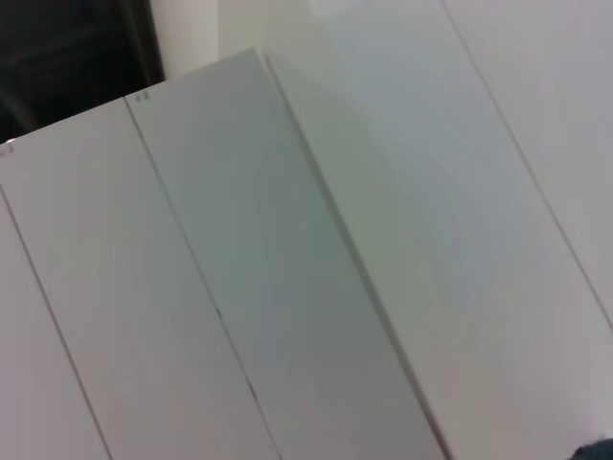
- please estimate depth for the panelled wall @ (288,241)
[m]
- I'd say 1.53 m.
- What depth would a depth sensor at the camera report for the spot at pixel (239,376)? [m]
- The depth is 1.48 m.
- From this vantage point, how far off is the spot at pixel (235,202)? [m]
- It's roughly 1.54 m from the lens.
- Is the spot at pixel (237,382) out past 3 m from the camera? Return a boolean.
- False
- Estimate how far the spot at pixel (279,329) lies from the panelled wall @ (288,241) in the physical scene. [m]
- Around 0.23 m, point to point.
